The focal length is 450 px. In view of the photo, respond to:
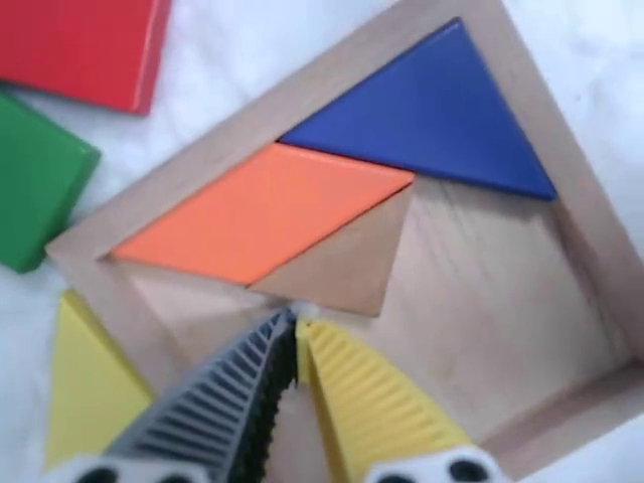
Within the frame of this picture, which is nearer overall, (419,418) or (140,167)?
(419,418)

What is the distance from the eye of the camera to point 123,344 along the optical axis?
11.5 cm

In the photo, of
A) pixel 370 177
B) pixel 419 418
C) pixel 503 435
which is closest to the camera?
pixel 419 418

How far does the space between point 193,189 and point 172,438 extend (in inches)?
2.18

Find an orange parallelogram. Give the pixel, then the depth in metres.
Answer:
(263, 215), 0.111 metres

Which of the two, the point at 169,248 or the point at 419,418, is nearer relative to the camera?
the point at 419,418

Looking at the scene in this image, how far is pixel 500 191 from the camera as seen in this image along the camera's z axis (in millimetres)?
117

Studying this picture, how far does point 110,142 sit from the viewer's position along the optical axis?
0.115 m

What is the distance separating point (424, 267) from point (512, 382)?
0.042m

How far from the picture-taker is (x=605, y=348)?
0.414 ft

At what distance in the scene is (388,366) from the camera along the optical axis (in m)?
0.102

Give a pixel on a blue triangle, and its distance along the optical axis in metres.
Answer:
(433,112), 0.107 metres

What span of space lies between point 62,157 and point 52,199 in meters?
0.010

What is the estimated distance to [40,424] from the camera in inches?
5.01

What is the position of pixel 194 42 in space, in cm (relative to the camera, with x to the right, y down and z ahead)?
(-3.1, -4.9, 11.1)

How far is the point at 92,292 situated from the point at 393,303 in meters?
0.077

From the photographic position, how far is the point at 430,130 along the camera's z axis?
0.107m

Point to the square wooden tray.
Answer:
[503, 333]

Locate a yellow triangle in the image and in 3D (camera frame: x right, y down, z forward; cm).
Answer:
[92,386], at (-5.9, 3.7, 11.6)

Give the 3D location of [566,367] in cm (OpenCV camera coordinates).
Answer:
(6.8, 3.5, 12.7)

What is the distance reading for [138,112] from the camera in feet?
0.350
